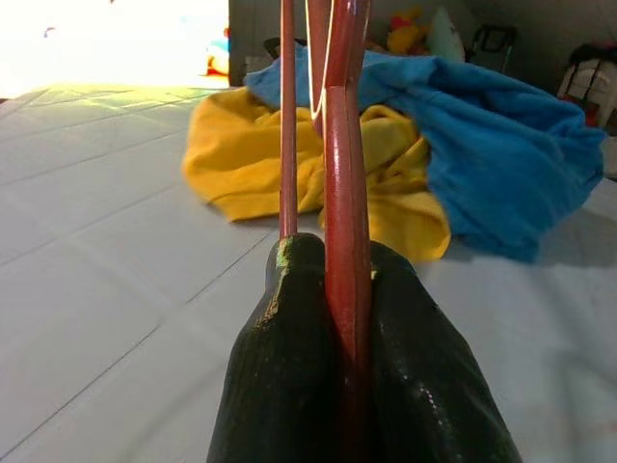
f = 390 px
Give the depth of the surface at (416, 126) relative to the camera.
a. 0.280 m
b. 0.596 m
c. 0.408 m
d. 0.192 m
a. 0.280 m
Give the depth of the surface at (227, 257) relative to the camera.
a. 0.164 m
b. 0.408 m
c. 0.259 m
c. 0.259 m
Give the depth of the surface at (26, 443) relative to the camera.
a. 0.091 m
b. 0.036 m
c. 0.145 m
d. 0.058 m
c. 0.145 m
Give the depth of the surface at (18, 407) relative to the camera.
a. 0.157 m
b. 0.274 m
a. 0.157 m
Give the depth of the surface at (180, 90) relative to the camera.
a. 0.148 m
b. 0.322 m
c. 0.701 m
c. 0.701 m
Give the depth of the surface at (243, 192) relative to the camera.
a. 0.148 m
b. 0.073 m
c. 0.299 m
c. 0.299 m
